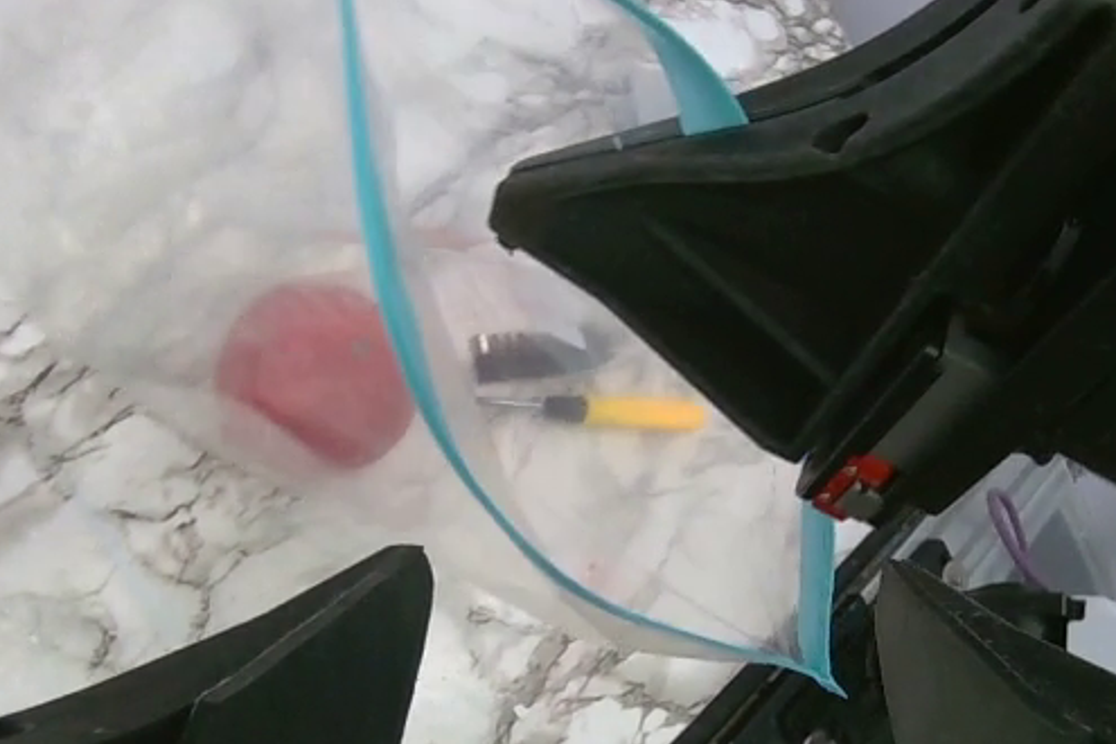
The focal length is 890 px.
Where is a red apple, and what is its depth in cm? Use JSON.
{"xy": [307, 359], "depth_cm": 38.8}
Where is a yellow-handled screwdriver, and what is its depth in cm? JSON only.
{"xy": [623, 413], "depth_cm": 48.8}
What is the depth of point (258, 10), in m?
0.39
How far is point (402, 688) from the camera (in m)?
0.14
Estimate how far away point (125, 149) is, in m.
0.35
